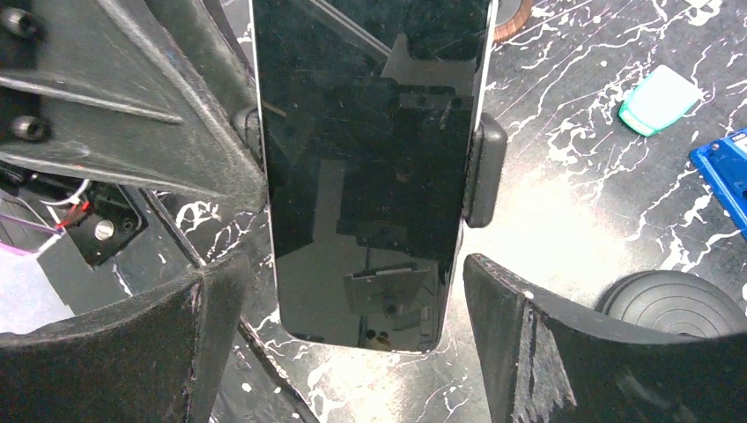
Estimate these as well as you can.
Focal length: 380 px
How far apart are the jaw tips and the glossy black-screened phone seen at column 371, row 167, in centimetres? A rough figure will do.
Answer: 5 cm
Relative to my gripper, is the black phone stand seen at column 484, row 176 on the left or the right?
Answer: right
